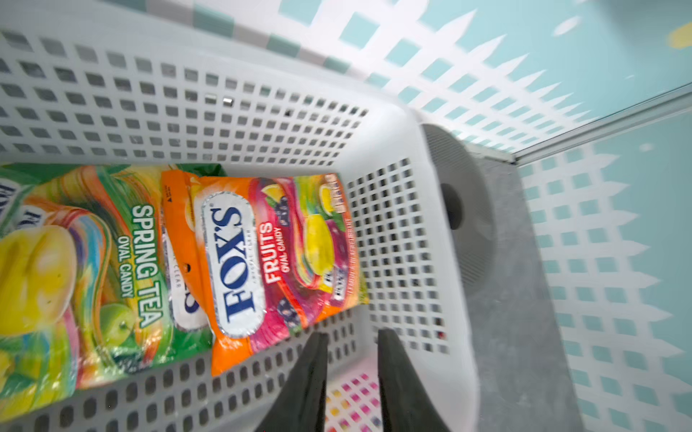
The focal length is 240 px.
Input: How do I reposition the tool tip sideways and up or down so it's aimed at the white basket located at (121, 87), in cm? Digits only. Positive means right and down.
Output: (-12.6, -8.4)
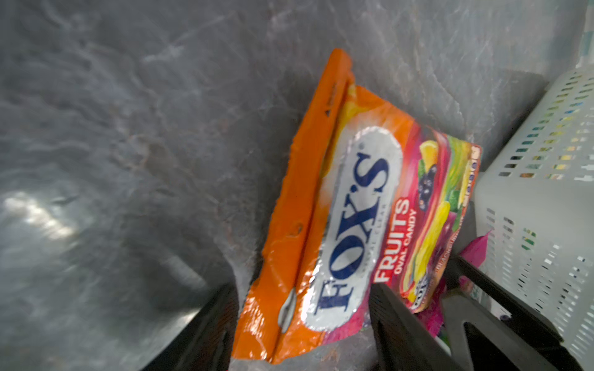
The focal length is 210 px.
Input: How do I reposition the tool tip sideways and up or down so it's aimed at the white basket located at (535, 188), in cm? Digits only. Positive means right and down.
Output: (+17.3, -1.4)
